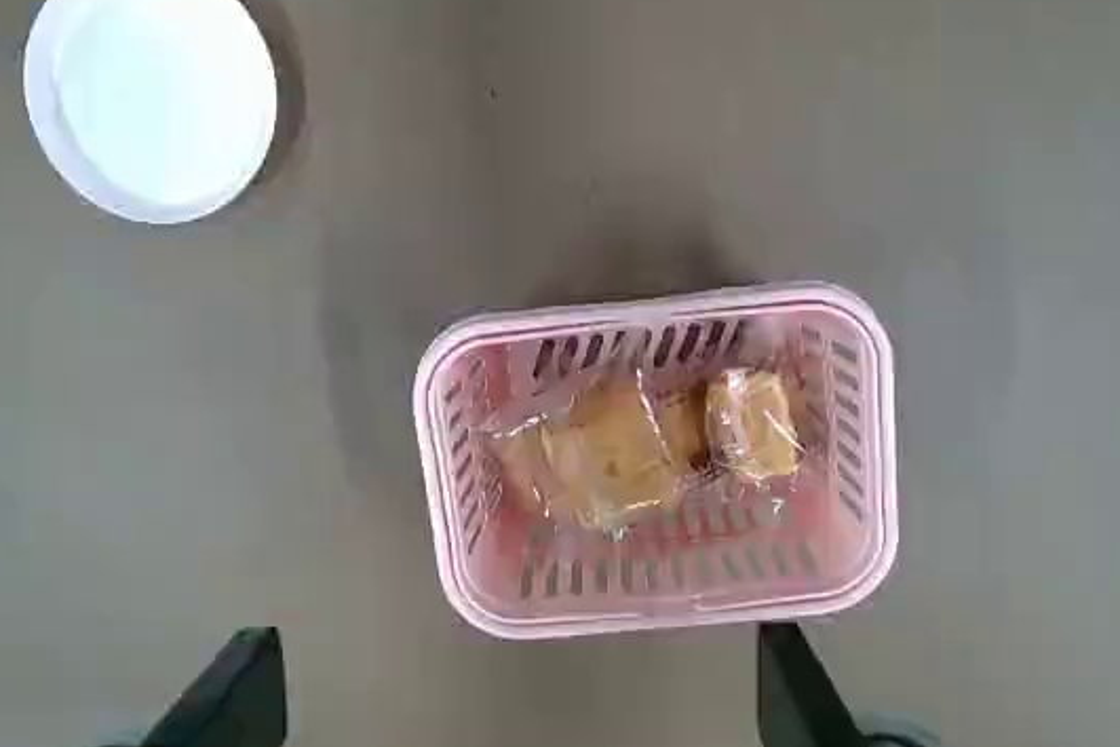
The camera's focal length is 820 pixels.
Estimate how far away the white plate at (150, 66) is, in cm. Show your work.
True size ≈ 18.4 cm
Edge pixels: (24, 88), (275, 88)
Size in the image = 275 − 24 = 251 px
Distance from the camera = focal length × true size / size in the image = 820 × 18.4 / 251 = 60.1 cm
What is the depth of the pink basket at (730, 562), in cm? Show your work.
True size ≈ 27.0 cm
Edge pixels: (427, 483), (893, 441)
Size in the image = √((893 − 427)² + (483 − 441)²) = 468 px
Distance from the camera = focal length × true size / size in the image = 820 × 27.0 / 468 = 47.3 cm
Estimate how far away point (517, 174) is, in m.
0.59
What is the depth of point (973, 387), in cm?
60.5
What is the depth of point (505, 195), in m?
0.60
